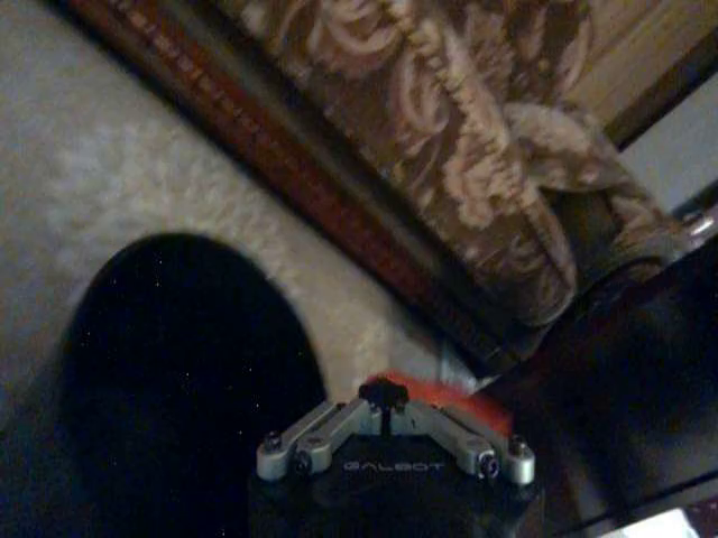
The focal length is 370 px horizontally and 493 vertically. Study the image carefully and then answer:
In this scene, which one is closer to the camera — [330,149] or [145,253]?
[145,253]

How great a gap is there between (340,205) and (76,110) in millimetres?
491

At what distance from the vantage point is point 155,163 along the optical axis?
2.180ft

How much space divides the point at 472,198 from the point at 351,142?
28.5cm

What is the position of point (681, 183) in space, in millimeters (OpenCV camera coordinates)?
(1943, -408, 2215)

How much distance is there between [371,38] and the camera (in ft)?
1.901

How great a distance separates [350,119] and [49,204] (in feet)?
1.470

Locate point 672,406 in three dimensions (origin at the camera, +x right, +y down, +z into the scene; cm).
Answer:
(44.1, 14.4, 51.7)

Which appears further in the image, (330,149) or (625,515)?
(330,149)

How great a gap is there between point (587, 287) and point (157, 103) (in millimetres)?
1179

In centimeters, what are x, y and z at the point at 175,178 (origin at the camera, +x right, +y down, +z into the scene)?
(-35.3, -13.2, 68.5)

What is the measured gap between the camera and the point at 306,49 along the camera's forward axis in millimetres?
564

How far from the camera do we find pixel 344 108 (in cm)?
62.3

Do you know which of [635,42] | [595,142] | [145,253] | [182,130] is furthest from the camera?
[635,42]

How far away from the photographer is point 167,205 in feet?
2.118

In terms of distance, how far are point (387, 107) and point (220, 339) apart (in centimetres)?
41.2

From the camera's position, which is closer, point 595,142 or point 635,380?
point 635,380

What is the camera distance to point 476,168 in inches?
29.41

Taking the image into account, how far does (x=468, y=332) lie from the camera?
1168mm

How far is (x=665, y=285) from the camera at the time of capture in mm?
565

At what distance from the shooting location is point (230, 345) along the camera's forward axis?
1.330ft

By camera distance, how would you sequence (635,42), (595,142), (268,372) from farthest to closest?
1. (635,42)
2. (595,142)
3. (268,372)

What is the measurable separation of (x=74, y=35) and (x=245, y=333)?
0.577 metres
